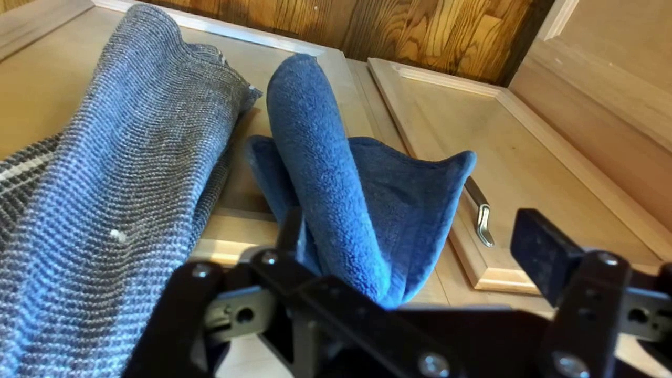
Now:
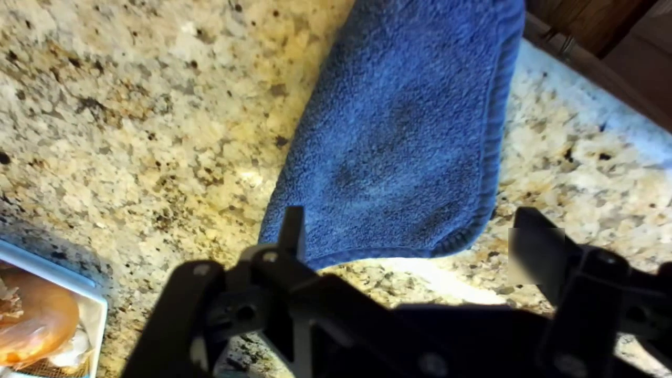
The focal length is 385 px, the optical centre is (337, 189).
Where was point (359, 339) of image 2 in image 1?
on the gripper
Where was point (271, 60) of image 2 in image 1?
out of view
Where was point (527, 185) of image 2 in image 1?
out of view
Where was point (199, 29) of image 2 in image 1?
out of view
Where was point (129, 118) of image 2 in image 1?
out of view
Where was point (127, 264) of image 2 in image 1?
out of view
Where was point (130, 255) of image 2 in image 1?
out of view
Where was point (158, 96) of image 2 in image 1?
out of view
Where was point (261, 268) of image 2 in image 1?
on the gripper
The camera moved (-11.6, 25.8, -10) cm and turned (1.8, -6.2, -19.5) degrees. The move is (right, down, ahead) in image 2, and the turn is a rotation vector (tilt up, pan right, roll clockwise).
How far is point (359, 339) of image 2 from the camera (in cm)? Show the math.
In image 1: it moves with the camera, so can't triangulate
Depth: about 7.7 cm
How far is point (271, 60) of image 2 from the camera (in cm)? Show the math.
In image 1: out of view, so can't triangulate
Depth: about 23.7 cm
